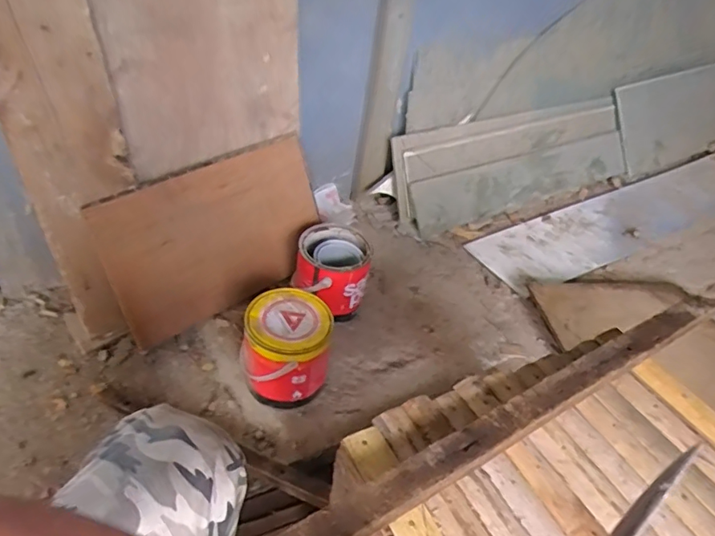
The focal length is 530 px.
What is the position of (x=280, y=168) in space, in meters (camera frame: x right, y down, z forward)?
(-0.165, -0.213, 1.121)

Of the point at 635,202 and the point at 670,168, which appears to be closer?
the point at 635,202

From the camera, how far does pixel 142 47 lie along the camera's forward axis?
0.901 meters

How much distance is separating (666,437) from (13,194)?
1054 millimetres

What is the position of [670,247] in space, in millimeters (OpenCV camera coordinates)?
(873, -57, 1515)

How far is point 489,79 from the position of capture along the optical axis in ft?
4.849

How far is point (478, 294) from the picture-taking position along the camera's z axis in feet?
4.143

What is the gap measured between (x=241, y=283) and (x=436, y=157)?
63.4 centimetres

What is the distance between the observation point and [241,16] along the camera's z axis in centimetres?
103.0

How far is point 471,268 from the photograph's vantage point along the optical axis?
4.409 ft

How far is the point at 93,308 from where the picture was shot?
0.984m

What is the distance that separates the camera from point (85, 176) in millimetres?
860

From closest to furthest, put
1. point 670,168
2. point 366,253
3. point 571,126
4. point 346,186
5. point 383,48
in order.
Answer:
point 366,253 → point 383,48 → point 346,186 → point 571,126 → point 670,168

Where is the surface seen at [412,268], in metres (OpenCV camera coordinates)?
(0.135, 0.001, 1.302)

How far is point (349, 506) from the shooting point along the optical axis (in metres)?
0.415

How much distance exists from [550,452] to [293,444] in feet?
1.614

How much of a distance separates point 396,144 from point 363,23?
0.316 metres

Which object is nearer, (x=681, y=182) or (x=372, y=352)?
(x=372, y=352)

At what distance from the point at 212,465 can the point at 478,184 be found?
119.5 cm

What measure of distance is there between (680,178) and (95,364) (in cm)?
189.4

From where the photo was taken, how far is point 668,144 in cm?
190.2

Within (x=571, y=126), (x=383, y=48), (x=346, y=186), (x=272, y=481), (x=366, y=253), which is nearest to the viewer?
(x=272, y=481)

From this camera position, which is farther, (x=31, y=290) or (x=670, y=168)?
(x=670, y=168)
